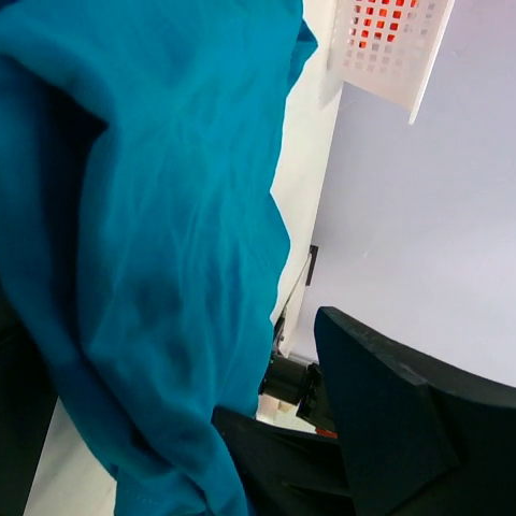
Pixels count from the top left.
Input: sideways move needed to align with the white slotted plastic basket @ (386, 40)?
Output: 18.3 centimetres to the right
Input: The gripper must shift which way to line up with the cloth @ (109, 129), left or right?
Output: left
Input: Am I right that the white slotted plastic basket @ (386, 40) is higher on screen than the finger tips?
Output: yes
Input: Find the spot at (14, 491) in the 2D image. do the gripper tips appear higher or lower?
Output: higher
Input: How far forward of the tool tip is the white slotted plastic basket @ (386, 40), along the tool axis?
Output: 35.9 centimetres
